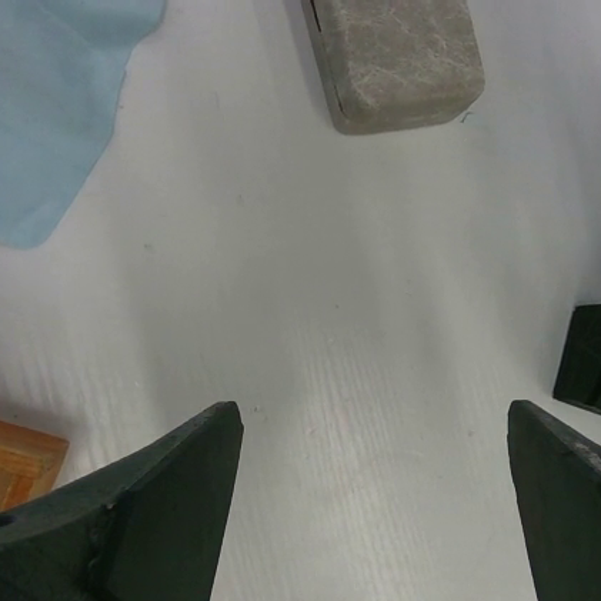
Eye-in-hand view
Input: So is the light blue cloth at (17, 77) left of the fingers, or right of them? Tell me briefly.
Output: Left.
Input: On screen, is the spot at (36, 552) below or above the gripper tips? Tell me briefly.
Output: In the image, the spot at (36, 552) is below the gripper tips.
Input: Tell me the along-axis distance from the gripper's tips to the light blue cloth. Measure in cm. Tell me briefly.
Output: 12.1 centimeters or so.
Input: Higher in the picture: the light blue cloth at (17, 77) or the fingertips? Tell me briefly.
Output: In the picture, the light blue cloth at (17, 77) appears higher than the fingertips.
